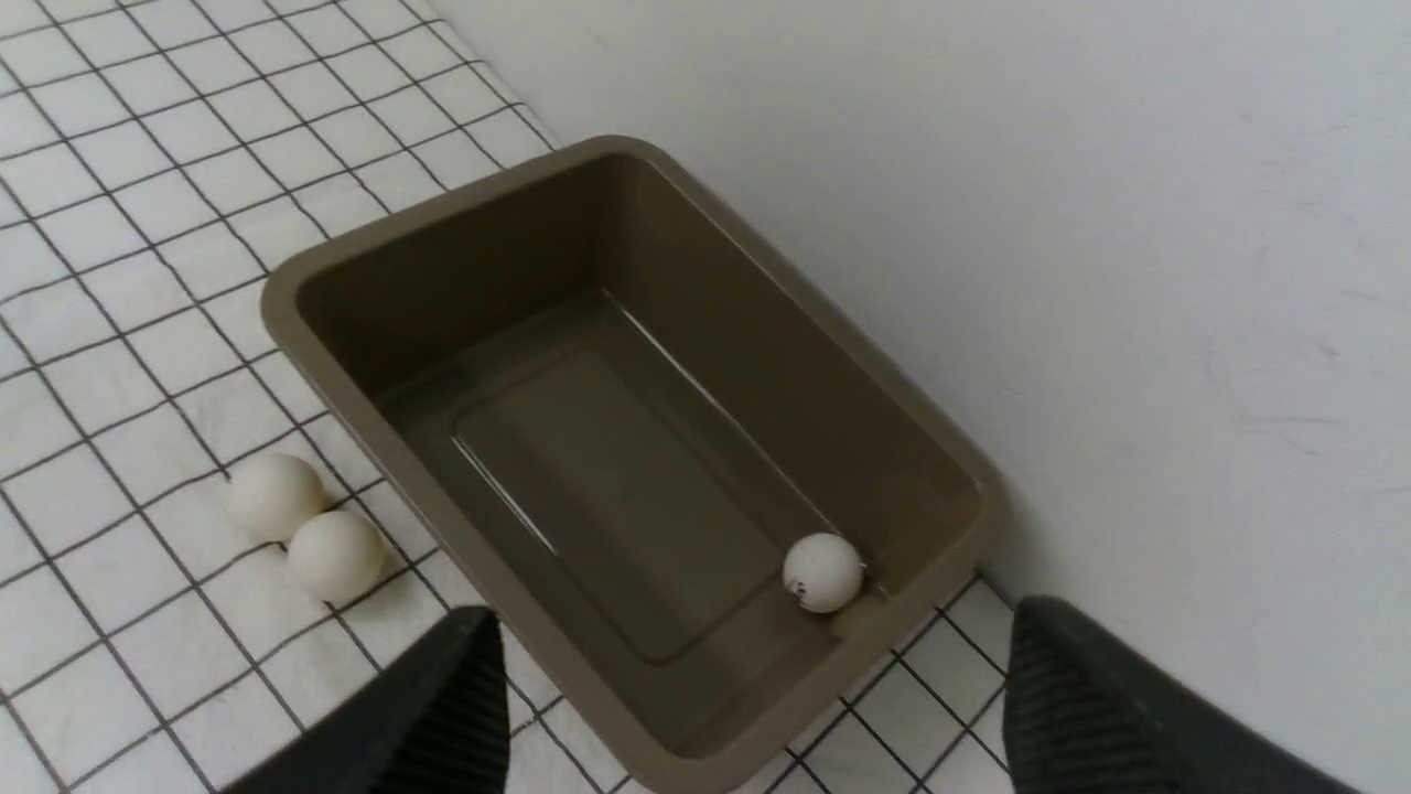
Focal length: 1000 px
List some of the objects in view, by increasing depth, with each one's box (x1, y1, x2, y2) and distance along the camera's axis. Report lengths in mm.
1. white ball: [287, 511, 386, 603], 442 mm
2. white ball: [227, 453, 326, 543], 450 mm
3. white ball: [783, 533, 864, 613], 500 mm
4. brown plastic bin: [263, 138, 1008, 793], 565 mm

